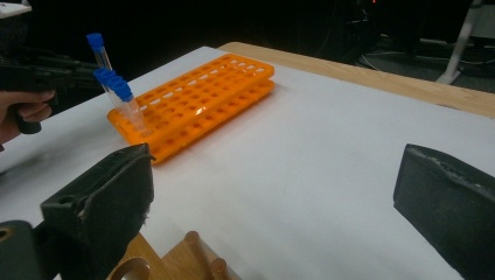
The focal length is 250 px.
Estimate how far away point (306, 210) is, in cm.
25.3
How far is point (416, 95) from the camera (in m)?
0.402
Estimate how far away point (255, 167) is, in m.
0.310
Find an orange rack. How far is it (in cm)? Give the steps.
Pixel: (186, 106)
Edge pixels: (126, 140), (270, 65)
Size in pixels = sqrt((270 - 126)^2 + (140 - 65)^2) = 162 px
True size ≈ 24.1 cm
Depth = focal length * true size / size in pixels = 250 * 24.1 / 162 = 37.2 cm
